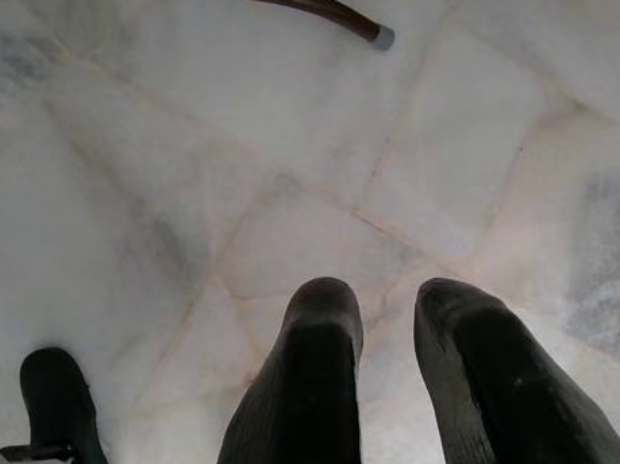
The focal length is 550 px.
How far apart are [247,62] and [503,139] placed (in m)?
0.33

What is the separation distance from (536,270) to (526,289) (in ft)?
0.09

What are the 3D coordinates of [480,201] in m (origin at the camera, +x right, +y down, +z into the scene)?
(0.207, -0.036, 0.658)

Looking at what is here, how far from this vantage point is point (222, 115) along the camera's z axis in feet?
2.25

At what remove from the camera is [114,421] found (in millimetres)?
643

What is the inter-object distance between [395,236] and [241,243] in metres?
0.19

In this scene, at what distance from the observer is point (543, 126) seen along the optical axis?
2.188 ft

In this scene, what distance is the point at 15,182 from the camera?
688mm

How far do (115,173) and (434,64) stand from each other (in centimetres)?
41.7

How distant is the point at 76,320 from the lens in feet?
2.17

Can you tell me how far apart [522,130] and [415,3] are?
0.684 ft

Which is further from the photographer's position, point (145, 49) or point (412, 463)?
point (145, 49)

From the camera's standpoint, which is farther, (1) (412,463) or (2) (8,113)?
(2) (8,113)

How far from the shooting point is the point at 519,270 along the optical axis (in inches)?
25.41

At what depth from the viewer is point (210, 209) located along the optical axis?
67.0 cm

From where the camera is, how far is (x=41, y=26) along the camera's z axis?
0.71 metres

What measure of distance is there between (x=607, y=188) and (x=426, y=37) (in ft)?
0.95

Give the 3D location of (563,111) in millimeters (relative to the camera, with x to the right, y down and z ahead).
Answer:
(314, -149, 669)

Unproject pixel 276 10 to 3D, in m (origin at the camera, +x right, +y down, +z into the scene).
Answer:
(-0.041, -0.277, 0.699)

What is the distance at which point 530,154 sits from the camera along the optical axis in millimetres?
663
